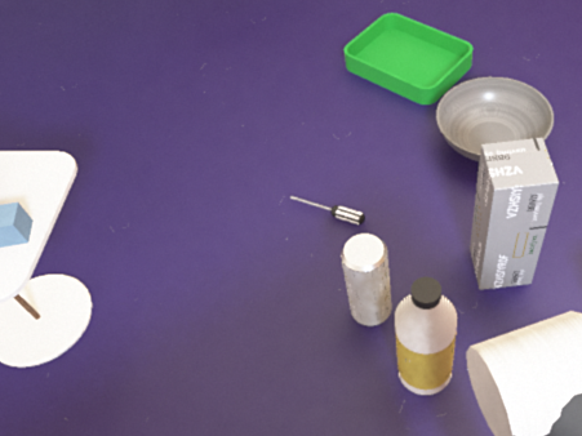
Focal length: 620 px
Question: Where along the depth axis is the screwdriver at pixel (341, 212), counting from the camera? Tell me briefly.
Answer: About 34.7 inches from the camera.

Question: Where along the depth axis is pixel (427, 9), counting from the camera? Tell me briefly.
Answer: About 46.4 inches from the camera.

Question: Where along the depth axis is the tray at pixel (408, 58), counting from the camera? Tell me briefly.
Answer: About 43.0 inches from the camera.

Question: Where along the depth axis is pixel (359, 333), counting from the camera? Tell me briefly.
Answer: About 30.5 inches from the camera.

